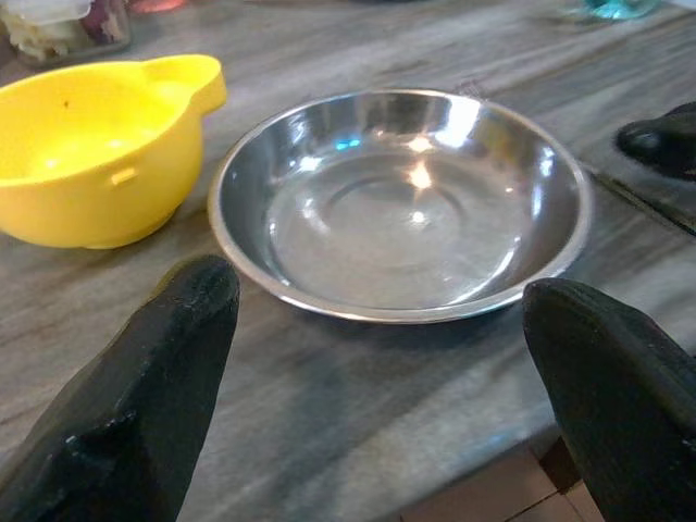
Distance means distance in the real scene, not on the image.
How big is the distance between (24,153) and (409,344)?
0.661 feet

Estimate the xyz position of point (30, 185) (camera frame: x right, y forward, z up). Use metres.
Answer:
(-0.113, 0.154, 0.027)

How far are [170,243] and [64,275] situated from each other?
0.048m

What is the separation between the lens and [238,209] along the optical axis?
0.197m

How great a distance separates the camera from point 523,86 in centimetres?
31.1

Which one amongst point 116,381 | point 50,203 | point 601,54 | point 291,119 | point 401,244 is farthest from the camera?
point 601,54

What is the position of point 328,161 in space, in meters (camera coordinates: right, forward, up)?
(-0.013, 0.239, 0.055)

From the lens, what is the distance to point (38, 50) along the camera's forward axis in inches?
13.84

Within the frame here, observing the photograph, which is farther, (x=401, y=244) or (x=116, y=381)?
(x=401, y=244)

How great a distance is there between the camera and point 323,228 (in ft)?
0.697

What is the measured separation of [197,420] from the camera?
0.258 ft

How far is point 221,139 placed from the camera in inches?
10.73

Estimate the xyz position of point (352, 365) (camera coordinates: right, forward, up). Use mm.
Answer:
(0, 164, -38)

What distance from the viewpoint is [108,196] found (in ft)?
0.557

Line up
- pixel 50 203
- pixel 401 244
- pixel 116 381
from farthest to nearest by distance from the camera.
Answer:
1. pixel 401 244
2. pixel 50 203
3. pixel 116 381

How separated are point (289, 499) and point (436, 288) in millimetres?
97

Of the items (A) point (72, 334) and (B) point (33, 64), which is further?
(B) point (33, 64)

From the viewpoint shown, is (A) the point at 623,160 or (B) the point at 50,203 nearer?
(B) the point at 50,203

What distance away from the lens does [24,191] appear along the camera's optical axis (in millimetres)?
156

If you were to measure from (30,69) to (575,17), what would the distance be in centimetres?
47.3

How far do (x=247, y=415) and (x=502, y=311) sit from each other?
0.105 m

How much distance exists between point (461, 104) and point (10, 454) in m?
0.242

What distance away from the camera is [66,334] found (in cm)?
17.9
